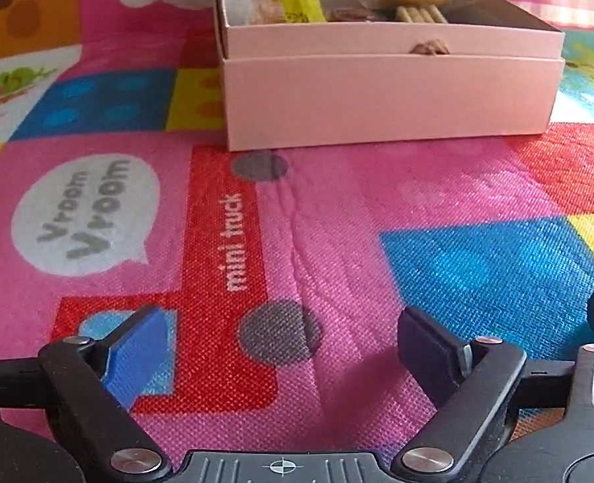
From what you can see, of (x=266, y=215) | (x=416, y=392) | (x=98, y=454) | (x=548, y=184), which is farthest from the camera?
(x=548, y=184)

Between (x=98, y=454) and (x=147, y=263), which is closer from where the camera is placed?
(x=98, y=454)

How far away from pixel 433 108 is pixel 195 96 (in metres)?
0.148

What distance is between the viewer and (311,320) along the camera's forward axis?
0.560 feet

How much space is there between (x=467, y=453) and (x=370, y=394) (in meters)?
0.085

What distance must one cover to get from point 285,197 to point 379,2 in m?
0.179

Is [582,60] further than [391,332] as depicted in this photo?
Yes

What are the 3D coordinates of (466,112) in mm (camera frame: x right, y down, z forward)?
(95, -71, 259)

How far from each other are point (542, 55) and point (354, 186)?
13.8 cm

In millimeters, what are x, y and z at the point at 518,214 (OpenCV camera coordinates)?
(106, -11, 221)

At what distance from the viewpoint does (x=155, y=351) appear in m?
0.133

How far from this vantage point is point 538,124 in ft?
0.896

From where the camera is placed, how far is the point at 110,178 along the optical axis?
9.01 inches

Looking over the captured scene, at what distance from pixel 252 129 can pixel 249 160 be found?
0.016 metres

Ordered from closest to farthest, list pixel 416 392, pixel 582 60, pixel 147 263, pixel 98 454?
pixel 98 454 < pixel 416 392 < pixel 147 263 < pixel 582 60

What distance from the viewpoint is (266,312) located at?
0.566 feet

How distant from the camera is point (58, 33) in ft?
1.270

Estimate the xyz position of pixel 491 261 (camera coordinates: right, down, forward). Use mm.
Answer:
(81, 9, 196)

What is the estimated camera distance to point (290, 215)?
0.215 metres

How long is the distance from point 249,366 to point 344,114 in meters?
0.146

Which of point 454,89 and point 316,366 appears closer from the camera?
point 316,366

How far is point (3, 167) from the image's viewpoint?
9.16 inches

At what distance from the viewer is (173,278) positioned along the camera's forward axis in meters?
0.183
